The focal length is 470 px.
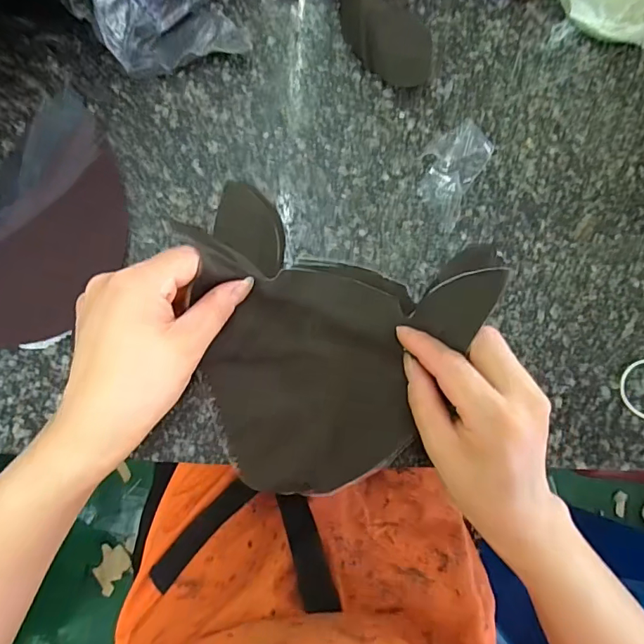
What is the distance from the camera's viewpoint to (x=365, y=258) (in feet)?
1.07

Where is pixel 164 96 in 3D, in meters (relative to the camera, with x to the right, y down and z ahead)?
(-0.111, -0.158, 0.329)

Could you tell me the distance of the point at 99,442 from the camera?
0.761ft

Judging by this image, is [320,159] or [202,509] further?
[202,509]

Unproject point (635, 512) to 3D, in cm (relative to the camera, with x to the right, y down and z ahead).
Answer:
(69.8, 42.4, 104.7)

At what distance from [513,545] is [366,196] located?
0.785ft

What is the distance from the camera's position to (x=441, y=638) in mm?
338

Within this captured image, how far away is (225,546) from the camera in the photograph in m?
0.38

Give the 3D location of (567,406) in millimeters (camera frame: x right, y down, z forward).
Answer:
(170, 58, 324)

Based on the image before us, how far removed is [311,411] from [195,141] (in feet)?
0.67

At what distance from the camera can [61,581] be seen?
0.99m

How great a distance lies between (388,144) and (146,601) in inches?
15.89

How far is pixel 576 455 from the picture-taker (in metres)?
0.32

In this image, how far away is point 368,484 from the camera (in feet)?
1.37

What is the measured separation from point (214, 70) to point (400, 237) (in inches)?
6.98

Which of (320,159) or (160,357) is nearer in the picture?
(160,357)

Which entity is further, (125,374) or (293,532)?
(293,532)

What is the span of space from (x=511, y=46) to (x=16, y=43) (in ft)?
1.16

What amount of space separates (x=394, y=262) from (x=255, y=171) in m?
0.12

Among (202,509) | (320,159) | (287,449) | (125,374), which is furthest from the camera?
(202,509)

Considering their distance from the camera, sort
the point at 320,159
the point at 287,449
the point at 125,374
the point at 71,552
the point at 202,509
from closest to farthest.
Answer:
1. the point at 125,374
2. the point at 287,449
3. the point at 320,159
4. the point at 202,509
5. the point at 71,552

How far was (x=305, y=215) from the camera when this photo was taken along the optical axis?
328 millimetres

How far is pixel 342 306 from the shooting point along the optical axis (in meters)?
0.30
